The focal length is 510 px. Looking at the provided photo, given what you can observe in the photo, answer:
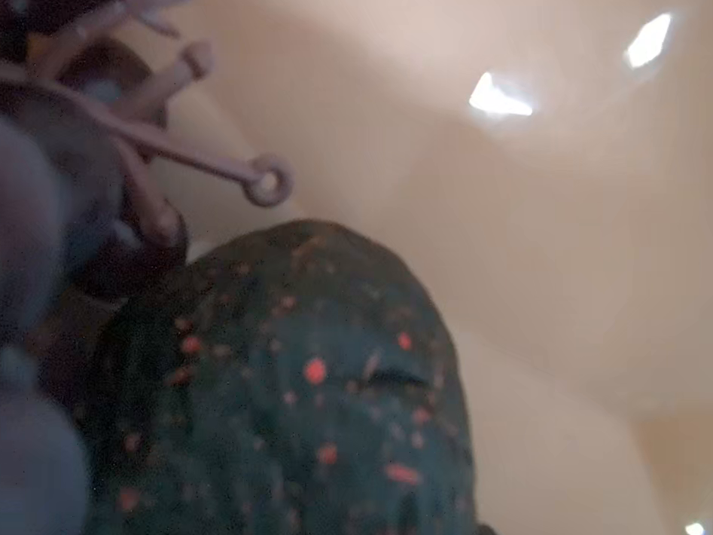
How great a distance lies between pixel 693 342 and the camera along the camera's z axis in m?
0.09

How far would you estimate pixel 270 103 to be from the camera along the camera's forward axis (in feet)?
0.23

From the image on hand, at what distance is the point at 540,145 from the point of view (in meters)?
0.08

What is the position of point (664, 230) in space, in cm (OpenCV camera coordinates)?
(4.9, -0.5, 8.4)

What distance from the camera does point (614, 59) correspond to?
2.86 inches

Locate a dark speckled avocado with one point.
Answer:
(289, 456)

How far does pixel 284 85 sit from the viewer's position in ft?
0.23

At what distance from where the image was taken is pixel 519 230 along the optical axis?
8.2 centimetres

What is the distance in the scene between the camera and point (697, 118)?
0.08 metres

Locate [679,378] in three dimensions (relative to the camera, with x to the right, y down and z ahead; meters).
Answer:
(0.058, 0.019, 0.094)

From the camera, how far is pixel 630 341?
0.09m
